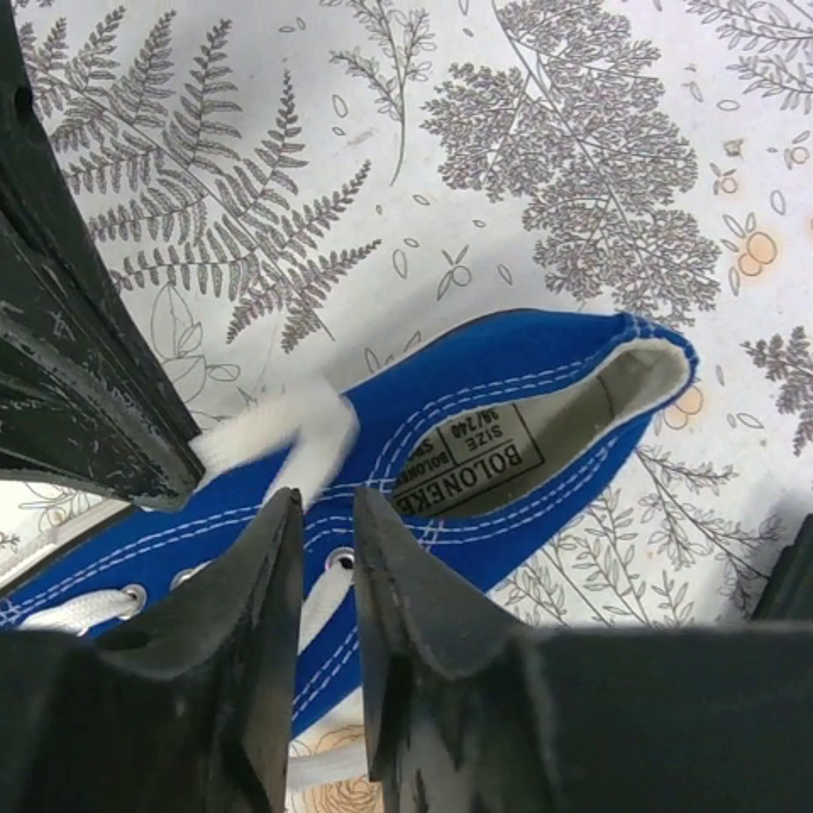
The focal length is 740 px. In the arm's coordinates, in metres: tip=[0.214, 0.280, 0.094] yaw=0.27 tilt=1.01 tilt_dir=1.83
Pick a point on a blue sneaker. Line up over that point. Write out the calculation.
Blue sneaker: at (500, 427)
Spot straight below the gripper: (326, 506)
Offset right in the picture ≈ 0.052 m
Offset up in the picture ≈ 0.024 m
Picture right, in the arm's axes = (cos(yaw), sin(yaw)) = (cos(0.27), sin(0.27)) = (0.964, 0.267)
Picture up, in the arm's axes = (-sin(yaw), cos(yaw)) = (-0.267, 0.964)
Move = offset right × picture right + offset up × picture up = 0.052 × (0.964, 0.267) + 0.024 × (-0.267, 0.964) = (0.044, 0.037) m
New position = tip + move = (0.214, 0.280) + (0.044, 0.037) = (0.258, 0.317) m
Distance to move = √(0.044² + 0.037²) = 0.057 m
Lined up to begin with (within 0.02 m)? 0.057 ≥ 0.02, so no
